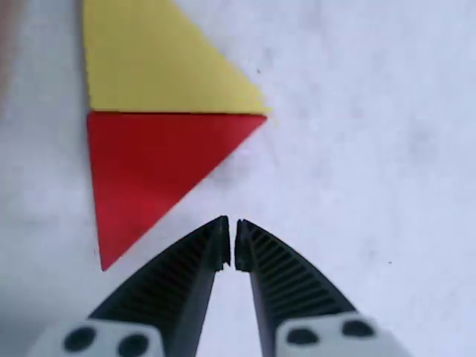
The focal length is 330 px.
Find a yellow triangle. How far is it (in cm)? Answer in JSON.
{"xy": [151, 62], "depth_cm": 12.6}
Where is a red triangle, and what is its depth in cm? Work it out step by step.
Location: (149, 158)
Endpoints: (108, 112), (185, 194)
Apparent span = √((185 - 108)² + (194 - 112)²) = 112 px
Physical span ≈ 4.4 cm
Distance = focal length × physical span / apparent span = 330 × 4.4 / 112 = 13.0 cm
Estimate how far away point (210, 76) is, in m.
0.129
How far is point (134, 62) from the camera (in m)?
0.126
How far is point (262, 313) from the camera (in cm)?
8.9
